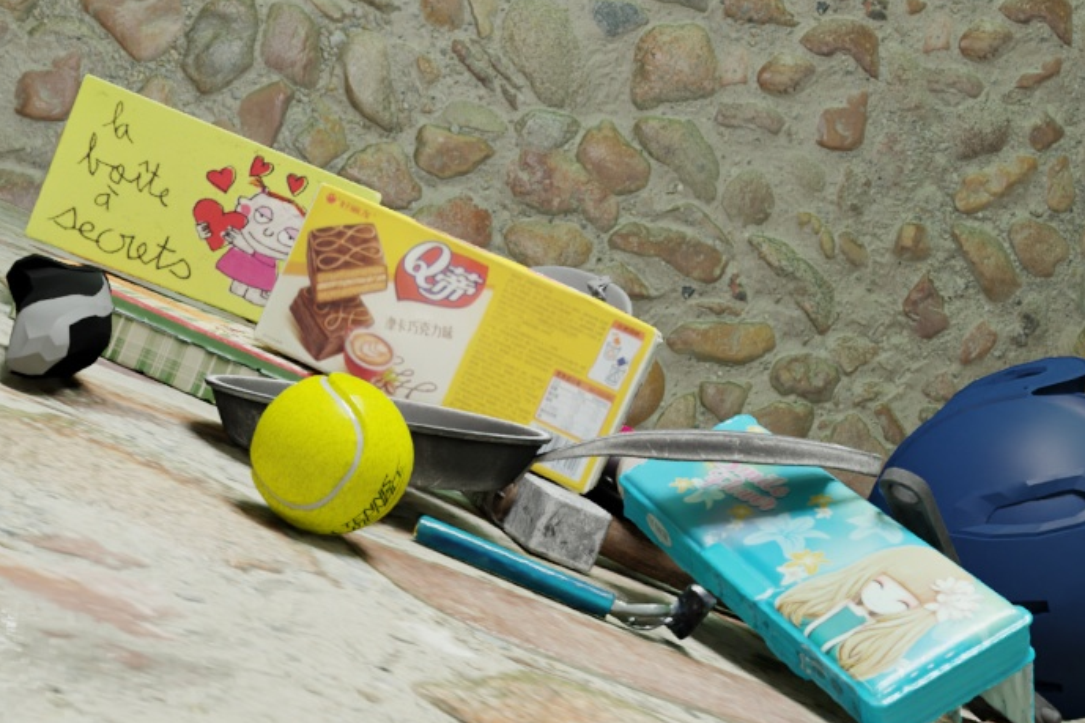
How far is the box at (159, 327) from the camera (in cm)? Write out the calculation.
Edge pixels: (11, 269), (284, 386)
Real size ~ 19.5 cm
Apparent size = sqrt((284 - 11)**2 + (386 - 269)**2) = 297 px
Focal length ~ 1440 px
Distance from the camera = focal length * real size / apparent size = 1440 * 19.5 / 297 = 94.5 cm
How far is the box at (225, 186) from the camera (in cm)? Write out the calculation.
Edge pixels: (81, 83), (378, 204)
Real size ~ 22.6 cm
Apparent size = sqrt((378 - 81)**2 + (204 - 83)**2) = 321 px
Distance from the camera = focal length * real size / apparent size = 1440 * 22.6 / 321 = 101.4 cm
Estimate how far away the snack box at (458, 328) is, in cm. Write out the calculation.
Edge pixels: (286, 262), (630, 405)
Real size ~ 23.2 cm
Apparent size = sqrt((630 - 286)**2 + (405 - 262)**2) = 373 px
Distance from the camera = focal length * real size / apparent size = 1440 * 23.2 / 373 = 89.6 cm
